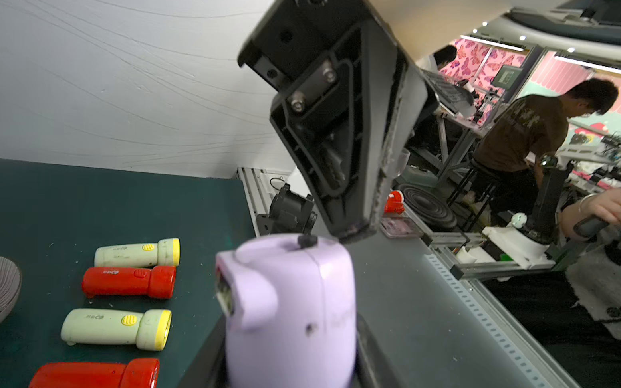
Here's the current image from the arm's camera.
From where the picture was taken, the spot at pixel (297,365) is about 6.8 cm away.
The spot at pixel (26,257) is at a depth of 38.3 cm.
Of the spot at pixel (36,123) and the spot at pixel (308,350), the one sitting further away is the spot at pixel (36,123).
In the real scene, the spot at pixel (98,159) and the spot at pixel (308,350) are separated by 78.3 cm, point to point.
